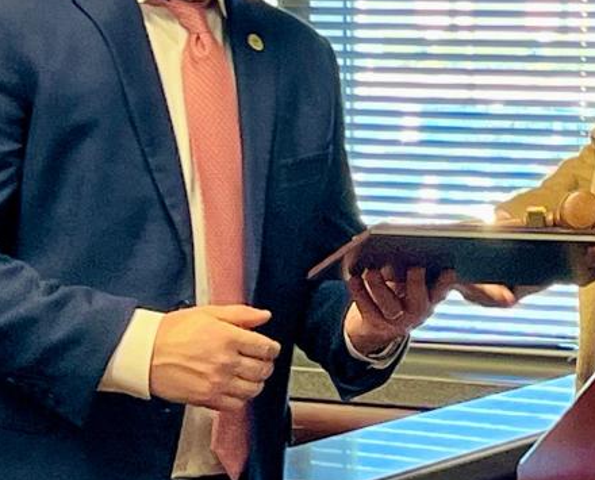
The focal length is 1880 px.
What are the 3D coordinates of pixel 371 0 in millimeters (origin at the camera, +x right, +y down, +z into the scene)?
(163, -531, 4149)

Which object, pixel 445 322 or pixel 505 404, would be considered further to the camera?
pixel 445 322

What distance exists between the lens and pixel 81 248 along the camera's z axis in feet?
6.74

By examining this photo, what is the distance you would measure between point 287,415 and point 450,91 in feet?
6.27

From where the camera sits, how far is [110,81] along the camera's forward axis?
2064 millimetres

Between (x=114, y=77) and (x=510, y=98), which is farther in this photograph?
(x=510, y=98)

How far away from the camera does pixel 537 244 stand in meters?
1.78

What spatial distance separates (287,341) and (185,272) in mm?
245

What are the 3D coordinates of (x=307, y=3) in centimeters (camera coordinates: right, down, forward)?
(2, -53, 420)

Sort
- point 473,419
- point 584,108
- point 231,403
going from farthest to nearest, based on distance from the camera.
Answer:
point 584,108, point 473,419, point 231,403

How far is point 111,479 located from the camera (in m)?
2.05

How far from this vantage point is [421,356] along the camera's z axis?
410 cm

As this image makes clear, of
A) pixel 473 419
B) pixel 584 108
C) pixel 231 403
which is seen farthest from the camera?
pixel 584 108

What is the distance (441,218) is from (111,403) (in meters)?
2.10

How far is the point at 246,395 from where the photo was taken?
1.98 meters

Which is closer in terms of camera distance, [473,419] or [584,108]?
[473,419]

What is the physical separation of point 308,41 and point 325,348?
378mm

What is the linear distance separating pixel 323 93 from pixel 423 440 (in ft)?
1.65

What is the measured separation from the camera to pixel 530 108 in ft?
13.1

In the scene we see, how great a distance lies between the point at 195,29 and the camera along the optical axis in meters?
2.17

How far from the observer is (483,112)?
4.05 m

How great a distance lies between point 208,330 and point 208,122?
29 cm

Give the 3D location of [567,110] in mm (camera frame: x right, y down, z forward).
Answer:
(574, -276, 3968)
